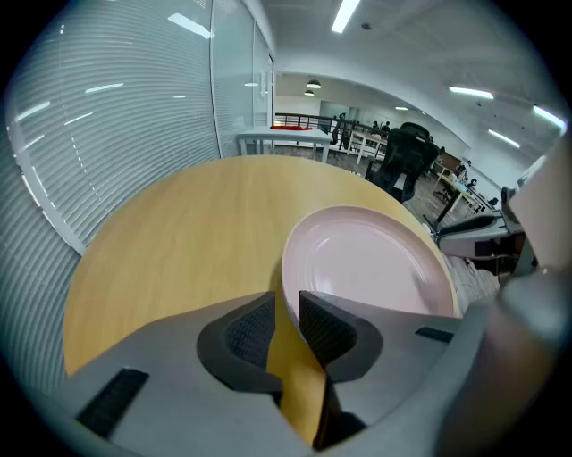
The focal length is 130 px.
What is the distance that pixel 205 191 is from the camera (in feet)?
1.21

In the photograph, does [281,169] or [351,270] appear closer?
[351,270]

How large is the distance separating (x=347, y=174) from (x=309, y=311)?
555 millimetres

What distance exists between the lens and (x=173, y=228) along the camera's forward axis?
0.846 ft

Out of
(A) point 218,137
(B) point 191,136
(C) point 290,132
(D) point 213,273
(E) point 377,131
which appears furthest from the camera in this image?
(E) point 377,131

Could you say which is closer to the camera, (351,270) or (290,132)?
(351,270)

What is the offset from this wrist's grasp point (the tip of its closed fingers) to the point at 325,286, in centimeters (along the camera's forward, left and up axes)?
(6.7, -4.8, -2.9)

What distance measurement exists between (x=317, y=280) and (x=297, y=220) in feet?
0.46

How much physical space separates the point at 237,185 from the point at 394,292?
45.7 cm

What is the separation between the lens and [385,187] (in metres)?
1.16

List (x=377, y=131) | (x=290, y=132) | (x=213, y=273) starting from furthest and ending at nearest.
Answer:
1. (x=377, y=131)
2. (x=290, y=132)
3. (x=213, y=273)

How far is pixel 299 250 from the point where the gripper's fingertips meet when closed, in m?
0.10

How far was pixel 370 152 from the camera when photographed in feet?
11.85

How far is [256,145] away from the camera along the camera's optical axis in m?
2.05

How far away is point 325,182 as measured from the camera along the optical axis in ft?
1.42

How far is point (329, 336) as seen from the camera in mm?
73

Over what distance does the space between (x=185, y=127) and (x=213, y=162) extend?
0.38 meters

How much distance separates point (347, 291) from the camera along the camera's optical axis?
17.2 centimetres

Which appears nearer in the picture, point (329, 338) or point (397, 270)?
point (329, 338)

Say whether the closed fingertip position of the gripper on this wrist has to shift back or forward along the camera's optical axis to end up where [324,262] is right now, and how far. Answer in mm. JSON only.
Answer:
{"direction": "forward", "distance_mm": 95}

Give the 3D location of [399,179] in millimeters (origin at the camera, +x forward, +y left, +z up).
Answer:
(1055, -1112, 470)

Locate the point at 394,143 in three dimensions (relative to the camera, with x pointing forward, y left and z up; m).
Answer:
(0.902, -0.970, 0.758)

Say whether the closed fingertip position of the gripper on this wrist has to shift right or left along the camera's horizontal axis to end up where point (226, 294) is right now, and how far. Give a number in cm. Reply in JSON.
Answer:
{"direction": "left", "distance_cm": 9.2}

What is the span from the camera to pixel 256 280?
0.19 metres

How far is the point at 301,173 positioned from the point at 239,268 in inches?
15.71

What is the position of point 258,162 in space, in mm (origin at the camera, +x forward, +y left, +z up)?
(544, 116, 279)

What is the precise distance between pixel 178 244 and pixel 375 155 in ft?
16.05
